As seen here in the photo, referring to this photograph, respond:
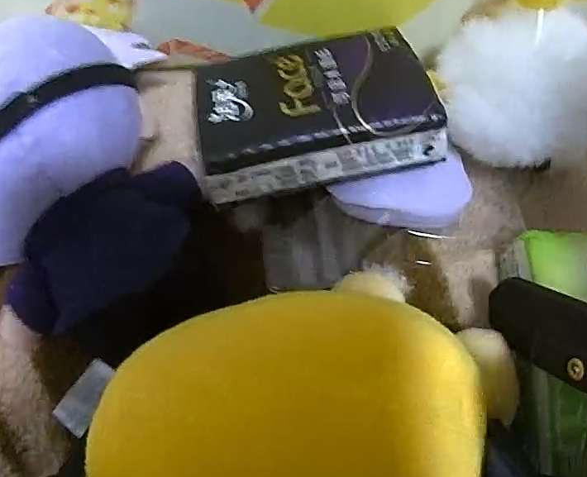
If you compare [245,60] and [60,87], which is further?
[245,60]

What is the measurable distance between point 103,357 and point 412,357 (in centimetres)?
7.6

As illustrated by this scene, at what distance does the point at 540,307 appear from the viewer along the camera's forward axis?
111 mm

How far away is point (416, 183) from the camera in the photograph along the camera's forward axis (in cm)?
13.3

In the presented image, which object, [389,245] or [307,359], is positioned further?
[389,245]

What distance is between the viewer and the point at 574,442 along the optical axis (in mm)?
104

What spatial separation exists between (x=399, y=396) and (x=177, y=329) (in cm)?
4.5

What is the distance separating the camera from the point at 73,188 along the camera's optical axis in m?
0.11

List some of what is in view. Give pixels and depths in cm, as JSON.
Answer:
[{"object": "round yellow plush toy", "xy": [288, 470], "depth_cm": 8.2}, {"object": "black tissue pack", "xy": [321, 115], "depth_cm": 12.5}, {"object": "purple plush doll", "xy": [30, 164], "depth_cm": 10.3}, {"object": "white fluffy toy", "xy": [536, 90], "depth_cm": 11.8}]

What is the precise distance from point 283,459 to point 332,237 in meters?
0.07

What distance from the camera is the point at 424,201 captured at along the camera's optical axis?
5.22 inches

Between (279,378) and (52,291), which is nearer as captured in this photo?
(279,378)

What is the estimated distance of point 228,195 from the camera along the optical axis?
13.2 centimetres

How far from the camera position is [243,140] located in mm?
124

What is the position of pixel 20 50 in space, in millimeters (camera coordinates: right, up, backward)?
(-65, 47, -105)

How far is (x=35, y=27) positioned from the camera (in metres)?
0.11

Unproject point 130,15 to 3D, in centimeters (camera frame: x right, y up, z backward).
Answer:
(-4.9, 6.9, -13.9)

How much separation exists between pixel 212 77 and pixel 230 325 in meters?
0.08
